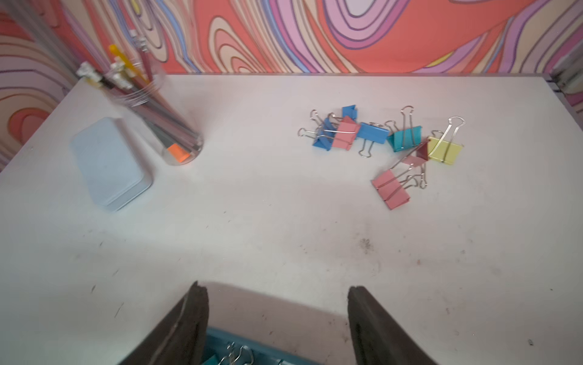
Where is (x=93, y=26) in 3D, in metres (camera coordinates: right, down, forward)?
(-0.465, -0.358, 0.501)

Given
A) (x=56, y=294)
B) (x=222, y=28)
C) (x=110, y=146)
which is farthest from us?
(x=222, y=28)

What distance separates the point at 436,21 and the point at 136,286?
700 millimetres

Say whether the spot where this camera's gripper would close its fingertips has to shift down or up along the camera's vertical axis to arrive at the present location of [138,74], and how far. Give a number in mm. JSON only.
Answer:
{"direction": "up", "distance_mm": 182}

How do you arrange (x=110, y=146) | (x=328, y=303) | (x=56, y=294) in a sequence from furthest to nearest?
1. (x=110, y=146)
2. (x=56, y=294)
3. (x=328, y=303)

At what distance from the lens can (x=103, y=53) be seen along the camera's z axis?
553 millimetres

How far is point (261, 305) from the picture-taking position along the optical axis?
27.6 cm

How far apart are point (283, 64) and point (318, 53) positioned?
0.09 meters

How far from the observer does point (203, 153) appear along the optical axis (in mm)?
406

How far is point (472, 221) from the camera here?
0.31 m

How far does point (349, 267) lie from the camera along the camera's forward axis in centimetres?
29.2

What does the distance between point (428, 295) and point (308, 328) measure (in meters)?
0.16

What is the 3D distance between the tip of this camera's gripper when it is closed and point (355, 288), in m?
0.03

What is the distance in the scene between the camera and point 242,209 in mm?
344

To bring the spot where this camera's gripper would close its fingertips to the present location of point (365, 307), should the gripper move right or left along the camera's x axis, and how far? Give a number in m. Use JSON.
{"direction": "right", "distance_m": 0.031}

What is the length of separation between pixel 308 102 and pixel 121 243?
1.400 ft

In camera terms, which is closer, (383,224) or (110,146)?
(383,224)

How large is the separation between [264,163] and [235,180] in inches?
2.42

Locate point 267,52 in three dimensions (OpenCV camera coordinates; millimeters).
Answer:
(-35, -297, 500)

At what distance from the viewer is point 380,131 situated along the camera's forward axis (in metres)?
0.37

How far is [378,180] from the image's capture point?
34.3cm

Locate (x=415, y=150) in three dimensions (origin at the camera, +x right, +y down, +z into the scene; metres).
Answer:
(0.231, -0.051, 0.353)

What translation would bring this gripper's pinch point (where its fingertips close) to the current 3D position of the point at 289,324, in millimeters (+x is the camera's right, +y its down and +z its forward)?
(8, 120, 169)

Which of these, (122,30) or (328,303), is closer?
(328,303)

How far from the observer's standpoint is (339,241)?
0.31m

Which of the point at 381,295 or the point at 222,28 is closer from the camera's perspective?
the point at 381,295

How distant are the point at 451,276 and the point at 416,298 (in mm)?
58
